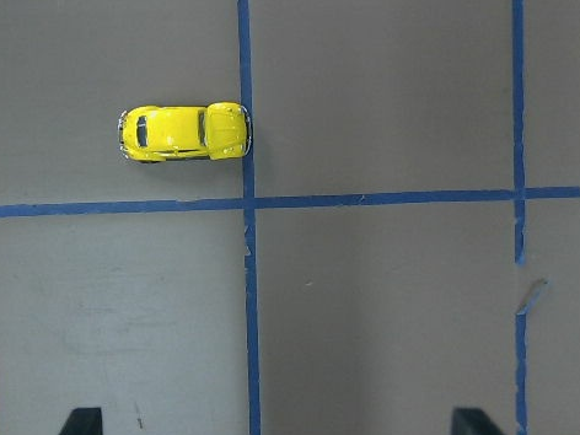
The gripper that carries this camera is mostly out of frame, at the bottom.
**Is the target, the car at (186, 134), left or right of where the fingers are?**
left

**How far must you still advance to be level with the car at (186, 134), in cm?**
31.5 centimeters

